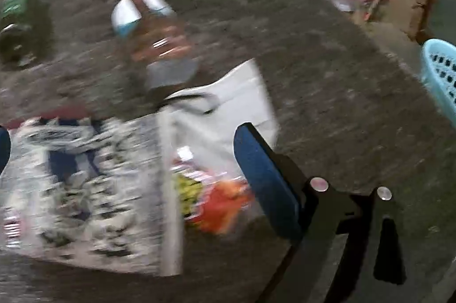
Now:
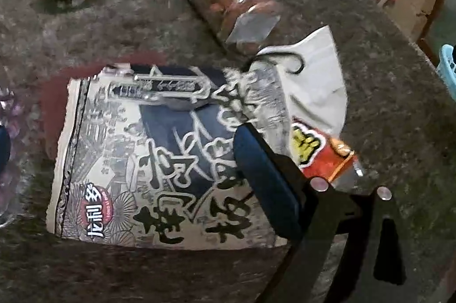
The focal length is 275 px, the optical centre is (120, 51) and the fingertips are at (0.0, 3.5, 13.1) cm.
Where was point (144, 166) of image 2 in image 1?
[44, 197]
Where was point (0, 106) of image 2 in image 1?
out of view
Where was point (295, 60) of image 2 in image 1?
[205, 101]
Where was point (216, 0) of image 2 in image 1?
[139, 49]
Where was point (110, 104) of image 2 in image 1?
[25, 149]
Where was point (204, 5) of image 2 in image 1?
[130, 55]
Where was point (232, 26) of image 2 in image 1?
[146, 74]
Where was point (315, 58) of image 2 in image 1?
[236, 93]
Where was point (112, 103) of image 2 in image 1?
[25, 149]
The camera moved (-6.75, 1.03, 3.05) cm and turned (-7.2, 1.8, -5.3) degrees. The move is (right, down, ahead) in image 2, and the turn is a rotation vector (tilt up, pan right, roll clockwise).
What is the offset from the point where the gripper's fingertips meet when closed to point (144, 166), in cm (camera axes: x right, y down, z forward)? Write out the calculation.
In image 1: (44, 197)
Lens distortion: too large to triangulate
Depth by eye ≈ 12.0 cm
Right of the camera ≈ 1.1 cm
Down from the camera ≈ 5.4 cm
From the fingertips = (right, down, depth) - fingertips = (1.1, 5.4, 12.0) - (0.0, 3.5, 13.1) = (1.1, 1.9, -1.1) cm
Between the fingers? maybe
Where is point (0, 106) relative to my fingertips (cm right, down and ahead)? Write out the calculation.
In image 1: out of view, so can't triangulate
Depth by eye ≈ 16.2 cm
Right of the camera ≈ -7.7 cm
Down from the camera ≈ 3.5 cm
From the fingertips = (right, down, depth) - fingertips = (-7.7, 3.5, 16.2) - (0.0, 3.5, 13.1) = (-7.7, 0.0, 3.1) cm
Between the fingers? no
